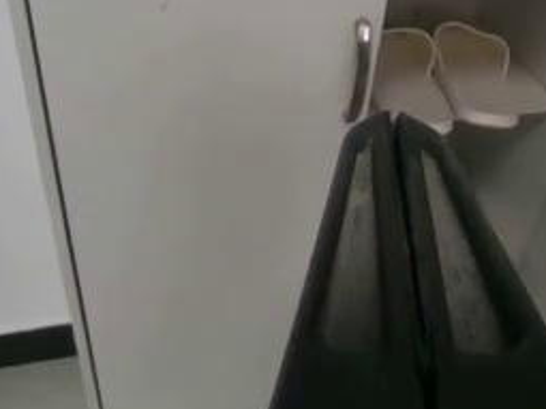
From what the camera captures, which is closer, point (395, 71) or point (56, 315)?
point (395, 71)

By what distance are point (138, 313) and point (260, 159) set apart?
0.179m

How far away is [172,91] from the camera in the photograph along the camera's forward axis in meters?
0.461

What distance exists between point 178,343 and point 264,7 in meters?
0.334

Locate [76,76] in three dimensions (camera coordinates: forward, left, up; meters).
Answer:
(0.435, 0.119, 0.079)

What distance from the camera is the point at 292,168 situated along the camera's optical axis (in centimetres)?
53.7

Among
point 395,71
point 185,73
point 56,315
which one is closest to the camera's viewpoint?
point 185,73

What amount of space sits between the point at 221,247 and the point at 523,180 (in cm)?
36.5

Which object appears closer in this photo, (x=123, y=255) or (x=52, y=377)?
(x=123, y=255)

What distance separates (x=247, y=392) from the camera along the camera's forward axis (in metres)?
0.741

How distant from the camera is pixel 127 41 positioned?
43.0cm

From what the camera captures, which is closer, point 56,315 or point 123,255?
point 123,255

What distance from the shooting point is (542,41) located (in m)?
0.669

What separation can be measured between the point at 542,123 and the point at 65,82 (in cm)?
47.4

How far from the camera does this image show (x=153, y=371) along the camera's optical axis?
26.14 inches

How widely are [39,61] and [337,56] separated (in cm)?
19.1

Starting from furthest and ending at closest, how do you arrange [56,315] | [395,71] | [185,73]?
[56,315], [395,71], [185,73]

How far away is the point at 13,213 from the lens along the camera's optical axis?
0.838 m

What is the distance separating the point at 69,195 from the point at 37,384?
571 mm

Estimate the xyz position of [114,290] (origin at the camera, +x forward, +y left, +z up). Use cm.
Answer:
(57.2, 12.4, -6.7)

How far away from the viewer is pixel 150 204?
52.1 cm

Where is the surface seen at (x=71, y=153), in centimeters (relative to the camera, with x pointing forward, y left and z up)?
(47.2, 13.1, 3.4)

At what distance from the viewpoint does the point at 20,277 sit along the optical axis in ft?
2.978
